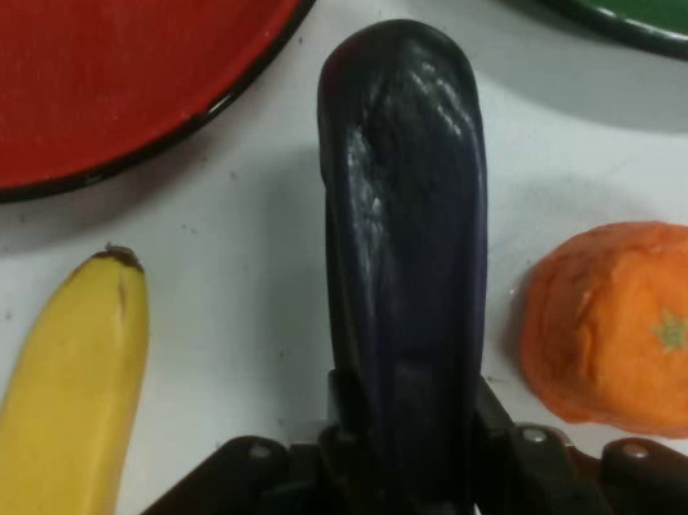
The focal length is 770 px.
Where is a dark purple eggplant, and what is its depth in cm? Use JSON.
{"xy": [407, 262], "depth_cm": 15.5}
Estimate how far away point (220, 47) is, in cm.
24.5
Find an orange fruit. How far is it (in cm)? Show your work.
Position in the image: (613, 326)
Edge pixels: (602, 225), (602, 423)
Span in the image = 423 - 225 = 198 px
Real span ≈ 5.4 cm
Depth = focal length × real span / span in the image = 770 × 5.4 / 198 = 21.0 cm
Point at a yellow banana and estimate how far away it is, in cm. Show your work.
Position in the image: (60, 428)
Edge pixels: (2, 404), (131, 432)
Span in the image = √((131 - 2)² + (432 - 404)²) = 132 px
Real span ≈ 3.9 cm
Depth = focal length × real span / span in the image = 770 × 3.9 / 132 = 22.8 cm
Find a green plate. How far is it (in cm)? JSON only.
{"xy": [625, 0], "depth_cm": 22.6}
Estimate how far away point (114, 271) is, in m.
0.233
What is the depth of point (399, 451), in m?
0.160
